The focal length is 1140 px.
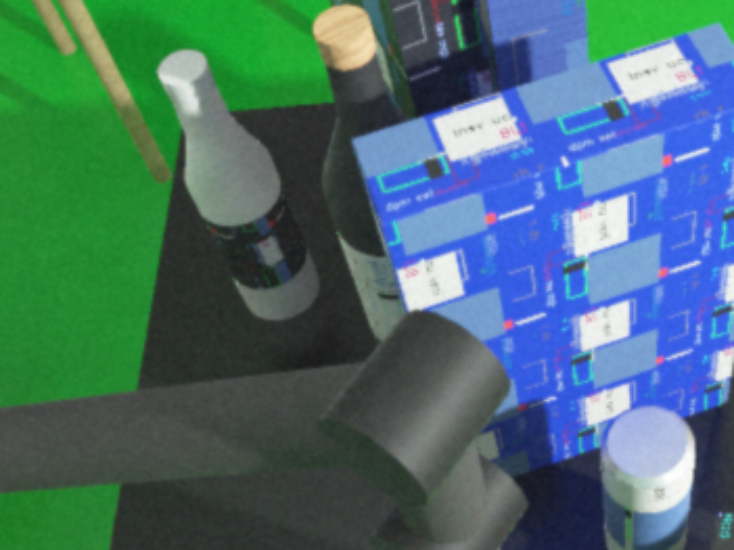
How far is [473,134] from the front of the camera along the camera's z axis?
0.565 meters

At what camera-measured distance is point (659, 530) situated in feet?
2.151

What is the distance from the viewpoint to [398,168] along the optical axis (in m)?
0.561

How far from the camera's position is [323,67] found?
6.440 feet

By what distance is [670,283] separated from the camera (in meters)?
0.641

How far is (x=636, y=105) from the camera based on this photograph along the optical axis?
55.6 cm
